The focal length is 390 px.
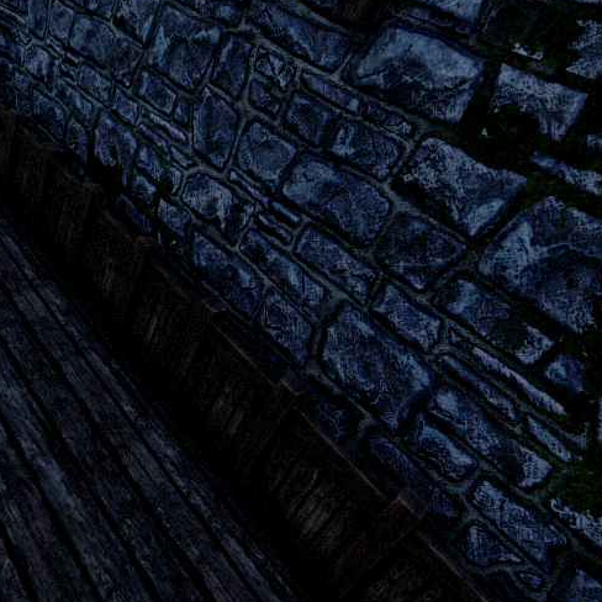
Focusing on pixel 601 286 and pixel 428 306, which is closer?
pixel 601 286

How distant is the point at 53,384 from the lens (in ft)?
10.1

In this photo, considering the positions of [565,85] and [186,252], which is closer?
[565,85]

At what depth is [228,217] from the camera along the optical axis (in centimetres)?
333

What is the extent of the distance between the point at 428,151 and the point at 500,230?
63 centimetres

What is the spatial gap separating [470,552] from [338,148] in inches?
108

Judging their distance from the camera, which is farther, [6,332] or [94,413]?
[6,332]

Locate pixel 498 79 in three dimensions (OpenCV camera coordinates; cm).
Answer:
(106, -119, 215)

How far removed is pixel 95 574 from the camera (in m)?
2.22

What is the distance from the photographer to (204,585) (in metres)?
2.45

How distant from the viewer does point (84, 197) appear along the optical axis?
3874 mm

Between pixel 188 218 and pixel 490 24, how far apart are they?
2.63m

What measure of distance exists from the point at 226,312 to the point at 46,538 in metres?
1.94

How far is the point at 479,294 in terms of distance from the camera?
2315mm

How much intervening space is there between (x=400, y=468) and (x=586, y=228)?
1805 millimetres

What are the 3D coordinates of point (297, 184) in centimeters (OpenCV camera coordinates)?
(-3, -86, 292)

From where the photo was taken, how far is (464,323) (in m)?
2.37

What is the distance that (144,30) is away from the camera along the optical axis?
12.1ft

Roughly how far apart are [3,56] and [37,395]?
5139 millimetres

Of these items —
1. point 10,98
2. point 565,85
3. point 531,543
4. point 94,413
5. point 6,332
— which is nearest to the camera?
point 565,85

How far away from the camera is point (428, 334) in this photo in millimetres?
2499

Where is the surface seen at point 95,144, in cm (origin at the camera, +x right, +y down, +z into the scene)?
(-229, -173, 432)

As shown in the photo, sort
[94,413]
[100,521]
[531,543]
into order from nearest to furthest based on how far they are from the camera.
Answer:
1. [531,543]
2. [100,521]
3. [94,413]
